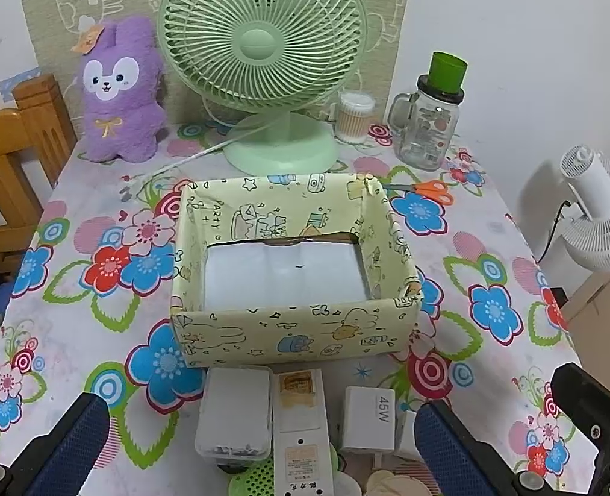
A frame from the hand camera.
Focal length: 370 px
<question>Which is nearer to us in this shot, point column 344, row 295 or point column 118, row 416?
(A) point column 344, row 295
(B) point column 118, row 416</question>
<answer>(B) point column 118, row 416</answer>
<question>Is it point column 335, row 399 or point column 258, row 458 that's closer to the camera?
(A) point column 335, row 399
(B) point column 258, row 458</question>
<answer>(B) point column 258, row 458</answer>
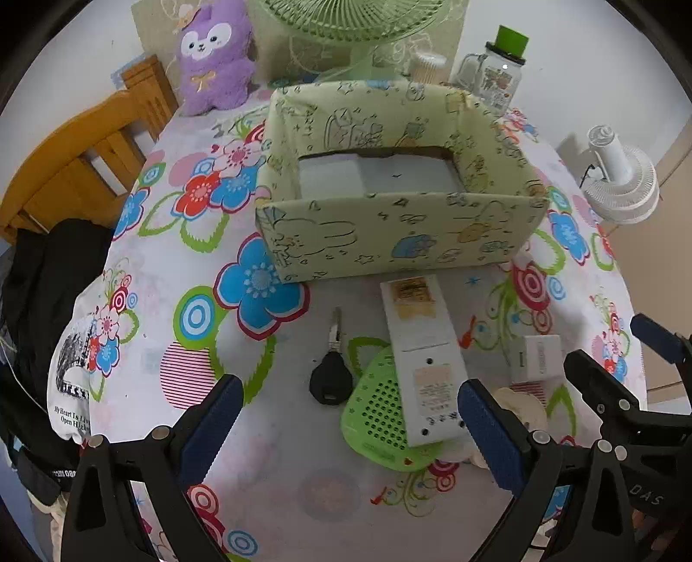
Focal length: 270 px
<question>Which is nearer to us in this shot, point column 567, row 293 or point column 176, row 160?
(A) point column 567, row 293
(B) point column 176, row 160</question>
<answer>(A) point column 567, row 293</answer>
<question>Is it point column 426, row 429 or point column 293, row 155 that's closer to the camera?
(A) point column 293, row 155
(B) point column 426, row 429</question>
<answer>(B) point column 426, row 429</answer>
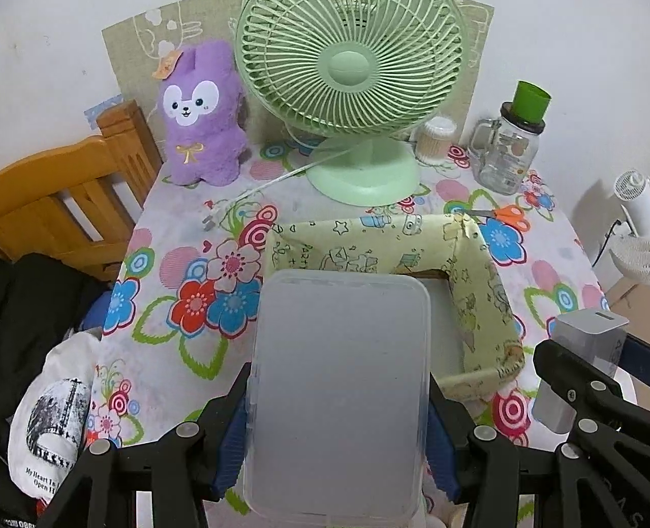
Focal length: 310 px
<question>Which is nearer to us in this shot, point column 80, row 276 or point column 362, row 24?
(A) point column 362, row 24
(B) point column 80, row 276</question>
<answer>(A) point column 362, row 24</answer>
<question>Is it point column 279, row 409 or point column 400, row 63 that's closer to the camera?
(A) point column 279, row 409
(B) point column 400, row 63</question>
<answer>(A) point column 279, row 409</answer>
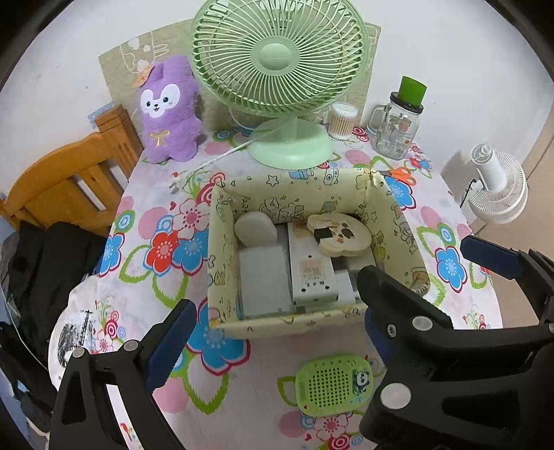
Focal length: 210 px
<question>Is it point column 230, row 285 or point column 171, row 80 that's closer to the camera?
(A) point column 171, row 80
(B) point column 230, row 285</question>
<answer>(B) point column 230, row 285</answer>
